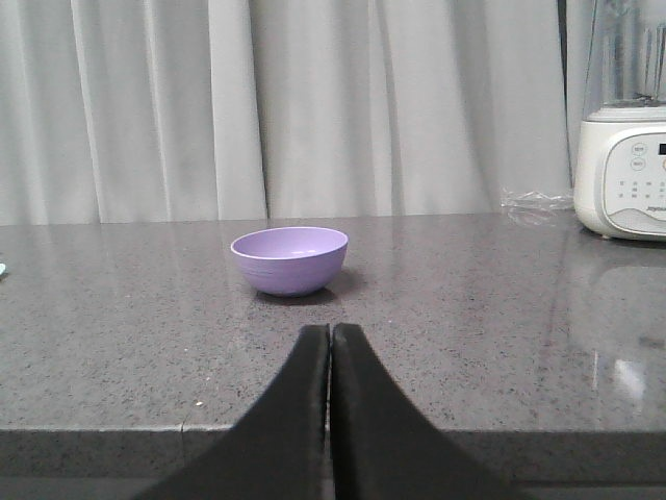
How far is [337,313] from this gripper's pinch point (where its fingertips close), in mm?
410

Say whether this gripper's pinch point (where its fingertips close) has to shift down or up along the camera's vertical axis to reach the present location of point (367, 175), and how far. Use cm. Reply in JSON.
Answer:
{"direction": "up", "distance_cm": 13.8}

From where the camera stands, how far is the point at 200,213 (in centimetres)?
99.6

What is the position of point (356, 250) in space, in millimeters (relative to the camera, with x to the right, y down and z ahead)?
(37, 26, 749)

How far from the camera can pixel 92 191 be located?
1.001 meters

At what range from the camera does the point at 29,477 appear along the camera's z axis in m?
0.371

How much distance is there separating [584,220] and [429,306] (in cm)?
36.0

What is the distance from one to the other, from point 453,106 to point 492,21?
0.164 metres

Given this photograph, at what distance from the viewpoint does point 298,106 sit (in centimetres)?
95.6

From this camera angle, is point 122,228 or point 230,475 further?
point 122,228

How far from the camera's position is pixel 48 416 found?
374mm

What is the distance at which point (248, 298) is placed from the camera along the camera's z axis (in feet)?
1.898

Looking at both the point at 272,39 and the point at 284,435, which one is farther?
the point at 272,39

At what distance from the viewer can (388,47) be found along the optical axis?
927 millimetres

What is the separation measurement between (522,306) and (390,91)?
0.542 meters

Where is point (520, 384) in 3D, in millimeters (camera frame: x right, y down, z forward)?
(142, 114, 386)

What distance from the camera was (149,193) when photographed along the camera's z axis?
100.2cm

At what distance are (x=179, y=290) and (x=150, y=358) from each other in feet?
0.566

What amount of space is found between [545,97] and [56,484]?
89.3 centimetres

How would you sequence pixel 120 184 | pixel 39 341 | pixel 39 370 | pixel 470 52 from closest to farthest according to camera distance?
pixel 39 370 → pixel 39 341 → pixel 470 52 → pixel 120 184

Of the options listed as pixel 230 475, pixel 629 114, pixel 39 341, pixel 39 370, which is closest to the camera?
pixel 230 475

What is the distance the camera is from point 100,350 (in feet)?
1.544

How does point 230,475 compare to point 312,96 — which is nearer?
point 230,475

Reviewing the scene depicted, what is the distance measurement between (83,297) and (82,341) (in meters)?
0.131

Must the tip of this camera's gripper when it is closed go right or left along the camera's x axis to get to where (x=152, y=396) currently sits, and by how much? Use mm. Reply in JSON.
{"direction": "left", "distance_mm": 136}

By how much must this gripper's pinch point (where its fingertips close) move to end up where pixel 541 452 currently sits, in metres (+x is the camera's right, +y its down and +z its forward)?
(0.138, 0.115, 0.220)

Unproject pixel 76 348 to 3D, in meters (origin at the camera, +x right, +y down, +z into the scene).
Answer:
(-0.234, 0.106, 0.478)
